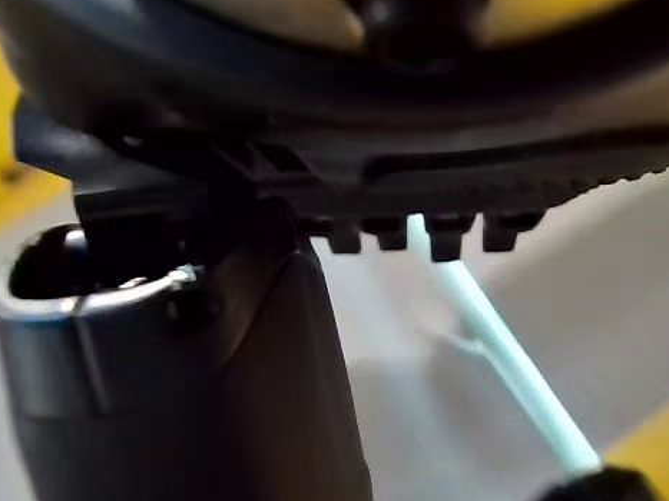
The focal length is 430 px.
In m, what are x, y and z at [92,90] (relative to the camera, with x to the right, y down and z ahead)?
(-0.026, -0.017, 0.050)

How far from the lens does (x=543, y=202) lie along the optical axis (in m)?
0.061

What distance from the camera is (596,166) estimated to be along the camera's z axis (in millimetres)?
52

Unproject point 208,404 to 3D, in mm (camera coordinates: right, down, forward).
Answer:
(-15, 18, 52)

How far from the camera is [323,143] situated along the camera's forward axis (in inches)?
1.95

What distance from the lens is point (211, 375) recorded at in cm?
5.2

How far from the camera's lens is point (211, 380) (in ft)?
0.170

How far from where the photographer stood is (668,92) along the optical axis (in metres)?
0.044

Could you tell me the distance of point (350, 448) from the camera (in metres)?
0.070

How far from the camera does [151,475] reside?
0.051 metres

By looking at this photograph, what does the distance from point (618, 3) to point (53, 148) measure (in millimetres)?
66

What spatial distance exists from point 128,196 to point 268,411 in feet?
0.108

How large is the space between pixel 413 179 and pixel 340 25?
0.070 ft

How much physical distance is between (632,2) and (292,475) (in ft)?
0.218

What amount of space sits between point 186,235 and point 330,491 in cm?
4.3

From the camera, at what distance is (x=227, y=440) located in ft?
0.173

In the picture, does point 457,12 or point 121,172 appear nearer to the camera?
point 457,12

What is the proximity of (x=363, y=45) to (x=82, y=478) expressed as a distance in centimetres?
5.7

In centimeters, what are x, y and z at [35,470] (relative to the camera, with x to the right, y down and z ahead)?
(-3.5, 2.6, 5.3)
